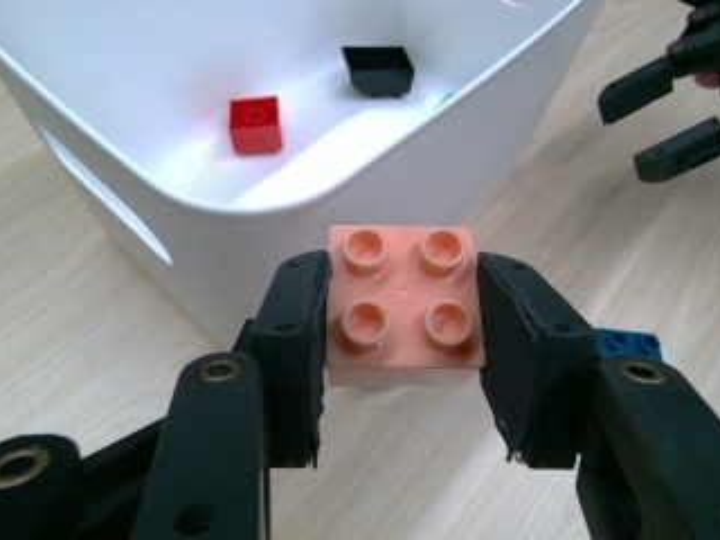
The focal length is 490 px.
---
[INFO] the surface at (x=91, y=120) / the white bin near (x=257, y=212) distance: 0.18 m
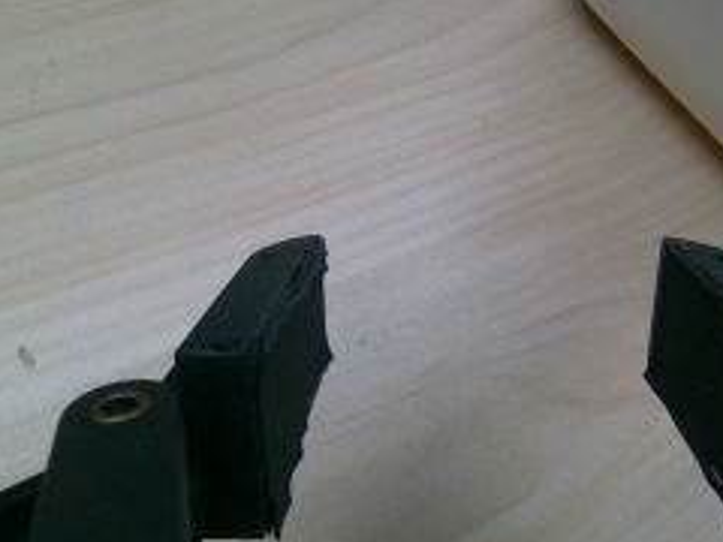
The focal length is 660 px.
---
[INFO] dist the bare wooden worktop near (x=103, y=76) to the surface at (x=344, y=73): 0.07 m
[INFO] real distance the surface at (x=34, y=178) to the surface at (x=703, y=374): 0.15 m
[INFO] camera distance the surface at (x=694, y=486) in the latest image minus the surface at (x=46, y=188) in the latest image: -0.04 m
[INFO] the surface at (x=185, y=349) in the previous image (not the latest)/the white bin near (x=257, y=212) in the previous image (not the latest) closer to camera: the white bin near (x=257, y=212) in the previous image (not the latest)
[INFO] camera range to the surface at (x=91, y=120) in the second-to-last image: 0.25 m
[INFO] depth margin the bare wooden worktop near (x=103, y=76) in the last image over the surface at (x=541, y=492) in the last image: 0.06 m
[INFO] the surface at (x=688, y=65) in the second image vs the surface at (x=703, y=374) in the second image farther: the surface at (x=688, y=65) in the second image
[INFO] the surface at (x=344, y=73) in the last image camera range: 0.18 m
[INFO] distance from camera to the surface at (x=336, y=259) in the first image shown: 0.10 m
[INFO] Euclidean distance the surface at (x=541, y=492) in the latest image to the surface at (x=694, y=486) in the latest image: 0.03 m
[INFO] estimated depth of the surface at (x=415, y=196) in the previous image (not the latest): 0.19 m
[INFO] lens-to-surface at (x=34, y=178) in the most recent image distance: 0.17 m
